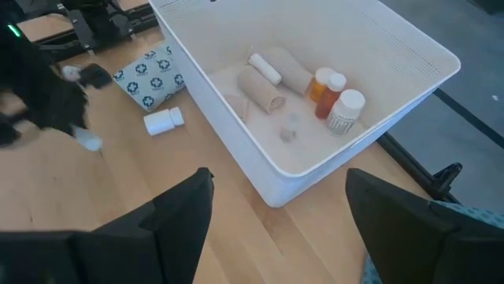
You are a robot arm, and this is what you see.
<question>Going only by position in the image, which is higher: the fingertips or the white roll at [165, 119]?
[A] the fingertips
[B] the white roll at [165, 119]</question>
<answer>B</answer>
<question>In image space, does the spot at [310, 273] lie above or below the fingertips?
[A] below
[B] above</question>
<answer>A</answer>
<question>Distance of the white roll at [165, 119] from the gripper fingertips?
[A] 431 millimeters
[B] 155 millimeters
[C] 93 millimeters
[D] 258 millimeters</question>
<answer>A</answer>
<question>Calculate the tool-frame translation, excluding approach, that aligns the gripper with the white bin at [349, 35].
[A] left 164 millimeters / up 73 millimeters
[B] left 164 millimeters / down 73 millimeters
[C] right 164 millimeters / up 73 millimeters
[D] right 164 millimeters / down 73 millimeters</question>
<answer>C</answer>
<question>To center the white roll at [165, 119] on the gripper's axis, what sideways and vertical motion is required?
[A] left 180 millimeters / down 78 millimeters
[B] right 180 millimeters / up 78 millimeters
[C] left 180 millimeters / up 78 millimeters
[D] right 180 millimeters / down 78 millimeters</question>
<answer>A</answer>
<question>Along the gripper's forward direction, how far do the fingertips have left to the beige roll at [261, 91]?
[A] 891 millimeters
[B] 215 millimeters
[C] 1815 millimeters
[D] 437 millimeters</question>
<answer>D</answer>
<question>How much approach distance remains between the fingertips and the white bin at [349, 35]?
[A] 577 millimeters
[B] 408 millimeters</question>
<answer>B</answer>
